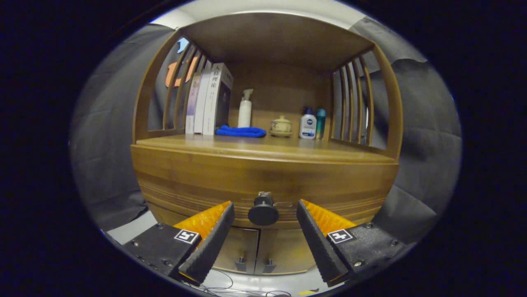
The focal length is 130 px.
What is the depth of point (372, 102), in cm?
24.4
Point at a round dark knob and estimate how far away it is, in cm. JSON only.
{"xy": [263, 213], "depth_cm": 14.1}
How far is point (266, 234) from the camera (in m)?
0.194
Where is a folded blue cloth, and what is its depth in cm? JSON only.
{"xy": [241, 132], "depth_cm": 38.5}
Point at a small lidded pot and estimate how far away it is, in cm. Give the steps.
Pixel: (280, 125)
Opposite edges: (270, 125), (291, 127)
Size in pixels = sqrt((291 - 270)**2 + (127 - 125)**2) = 21 px
Physical size ~ 7.6 cm
Depth = focal length * physical size / size in pixels = 130 * 7.6 / 21 = 47.0 cm
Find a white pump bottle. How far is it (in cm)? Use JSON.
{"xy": [246, 109], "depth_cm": 46.8}
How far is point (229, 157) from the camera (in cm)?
17.6
